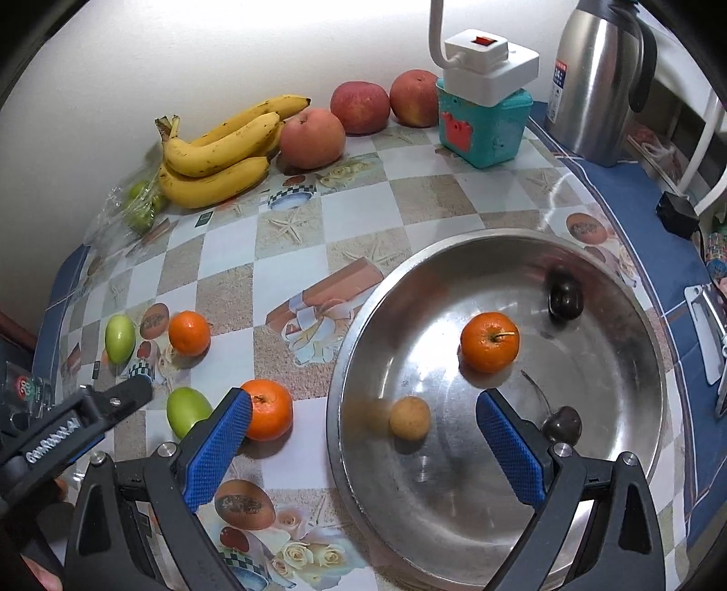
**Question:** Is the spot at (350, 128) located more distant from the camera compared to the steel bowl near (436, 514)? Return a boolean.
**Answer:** True

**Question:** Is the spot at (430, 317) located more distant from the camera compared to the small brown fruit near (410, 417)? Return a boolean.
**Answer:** True

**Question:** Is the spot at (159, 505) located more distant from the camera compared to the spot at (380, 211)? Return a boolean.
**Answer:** False

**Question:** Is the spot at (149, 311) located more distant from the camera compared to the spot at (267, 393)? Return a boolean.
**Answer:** True

